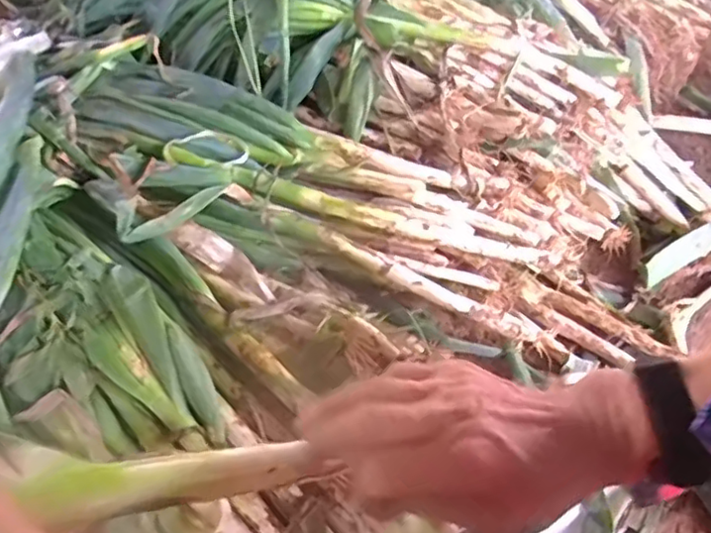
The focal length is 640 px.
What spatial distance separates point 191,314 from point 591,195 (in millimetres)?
677

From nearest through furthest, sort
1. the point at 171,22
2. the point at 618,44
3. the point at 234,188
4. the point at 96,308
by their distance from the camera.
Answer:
the point at 96,308
the point at 234,188
the point at 171,22
the point at 618,44

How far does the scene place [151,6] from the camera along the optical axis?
1.077 m

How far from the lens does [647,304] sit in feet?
3.338

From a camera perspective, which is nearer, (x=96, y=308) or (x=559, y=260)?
(x=96, y=308)

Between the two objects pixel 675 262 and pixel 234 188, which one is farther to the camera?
pixel 675 262

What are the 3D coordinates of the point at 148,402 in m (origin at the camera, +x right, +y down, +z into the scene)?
(-0.215, 0.141, 0.660)

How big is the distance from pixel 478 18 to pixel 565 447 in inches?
36.62

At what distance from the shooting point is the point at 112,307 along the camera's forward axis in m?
0.671

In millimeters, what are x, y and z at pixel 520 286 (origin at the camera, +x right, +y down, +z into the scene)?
(264, 33, 1020)

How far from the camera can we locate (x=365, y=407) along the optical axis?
1.065 feet

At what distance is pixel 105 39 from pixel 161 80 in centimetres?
16.5

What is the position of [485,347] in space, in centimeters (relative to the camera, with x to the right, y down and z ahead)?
(19.1, 11.8, 93.5)

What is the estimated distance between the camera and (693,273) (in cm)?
106.7

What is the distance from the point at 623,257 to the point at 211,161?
2.262 ft

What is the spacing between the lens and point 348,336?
2.453ft

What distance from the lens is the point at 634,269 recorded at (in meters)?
1.066

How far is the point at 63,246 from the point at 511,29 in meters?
0.796

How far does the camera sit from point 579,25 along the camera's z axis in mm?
1254

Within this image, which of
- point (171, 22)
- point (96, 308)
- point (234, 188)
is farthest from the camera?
point (171, 22)

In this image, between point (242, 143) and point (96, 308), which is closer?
point (96, 308)

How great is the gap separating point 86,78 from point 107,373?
527 mm

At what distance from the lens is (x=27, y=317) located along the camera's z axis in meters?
0.648
